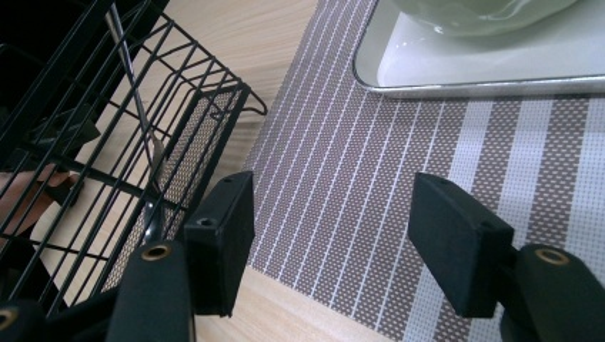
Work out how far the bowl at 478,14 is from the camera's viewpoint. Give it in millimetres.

141 mm

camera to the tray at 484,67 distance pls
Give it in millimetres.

154 mm

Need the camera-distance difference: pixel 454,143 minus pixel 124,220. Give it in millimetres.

-179 mm

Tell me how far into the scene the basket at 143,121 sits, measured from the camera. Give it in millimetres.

204 mm

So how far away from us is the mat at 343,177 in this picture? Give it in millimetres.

181 mm

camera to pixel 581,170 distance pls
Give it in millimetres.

116 mm

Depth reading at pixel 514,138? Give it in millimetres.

134 mm

